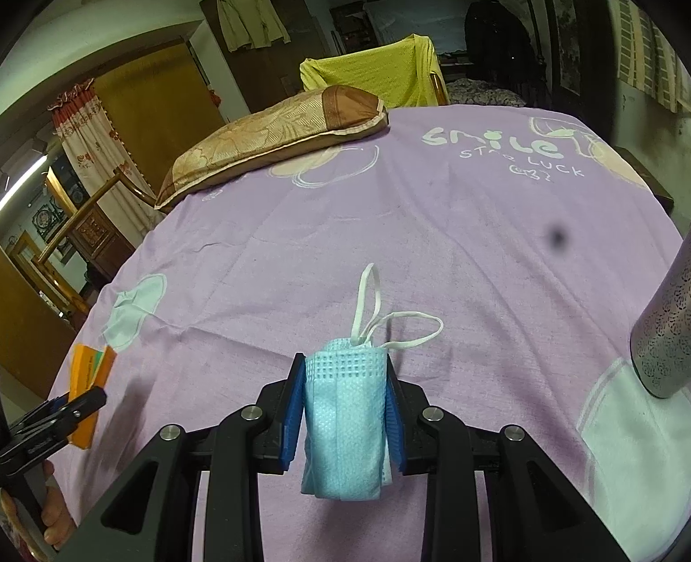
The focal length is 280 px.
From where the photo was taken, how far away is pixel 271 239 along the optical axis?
0.318 meters

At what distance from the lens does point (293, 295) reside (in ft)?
0.792

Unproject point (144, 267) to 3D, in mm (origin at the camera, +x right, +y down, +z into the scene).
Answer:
(-363, -28, 401)

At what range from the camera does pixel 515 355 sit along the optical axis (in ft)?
0.463

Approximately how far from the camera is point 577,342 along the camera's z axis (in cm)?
13.1

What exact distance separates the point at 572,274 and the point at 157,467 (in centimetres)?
26.3

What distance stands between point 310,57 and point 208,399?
3.061 m

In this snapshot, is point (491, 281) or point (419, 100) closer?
point (491, 281)

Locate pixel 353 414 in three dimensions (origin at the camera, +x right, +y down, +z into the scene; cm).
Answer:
(0.3, 4.8, 9.1)

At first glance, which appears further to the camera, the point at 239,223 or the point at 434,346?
the point at 239,223

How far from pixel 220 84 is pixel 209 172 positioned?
7.158 ft

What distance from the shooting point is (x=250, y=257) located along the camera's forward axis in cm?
30.4

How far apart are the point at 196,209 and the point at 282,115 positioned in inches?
10.43

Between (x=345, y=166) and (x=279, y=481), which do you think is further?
(x=345, y=166)

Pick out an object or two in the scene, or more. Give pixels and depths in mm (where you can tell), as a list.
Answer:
- folded blue face mask (344, 418): 91 mm
- metal cylinder (668, 327)

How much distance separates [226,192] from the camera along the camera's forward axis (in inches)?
19.65

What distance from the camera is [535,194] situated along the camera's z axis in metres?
0.239

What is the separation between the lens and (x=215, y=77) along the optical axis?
1775 millimetres
